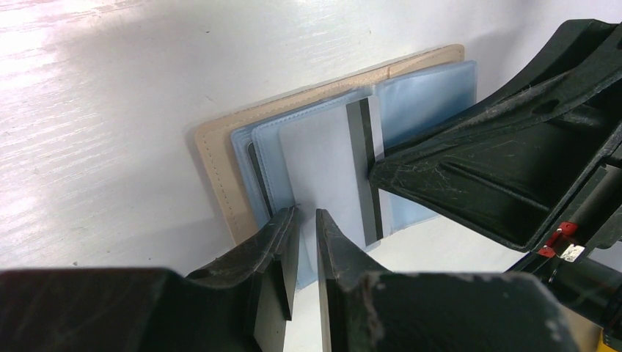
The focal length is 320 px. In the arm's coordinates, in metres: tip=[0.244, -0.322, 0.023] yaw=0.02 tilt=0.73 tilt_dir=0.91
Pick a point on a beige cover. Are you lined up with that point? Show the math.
Beige cover: at (213, 139)
Where the gripper would land, going straight down: (290, 202)
Gap right in the picture ≈ -0.036 m
Gap up in the picture ≈ 0.037 m
Picture right, in the arm's axes = (cos(yaw), sin(yaw)) = (cos(0.02), sin(0.02)) = (1.000, 0.020)
Picture up, in the arm's axes = (-sin(yaw), cos(yaw)) = (-0.020, 1.000)
Move = gap right * picture right + gap up * picture up = -0.036 * (1.000, 0.020) + 0.037 * (-0.020, 1.000) = (-0.037, 0.036) m
Goal = tip + move = (0.244, -0.322) + (-0.037, 0.036) = (0.207, -0.286) m
Distance to move = sqrt((-0.037)^2 + 0.036^2) = 0.052 m
Lined up (within 0.02 m)? 0.052 >= 0.02, so no
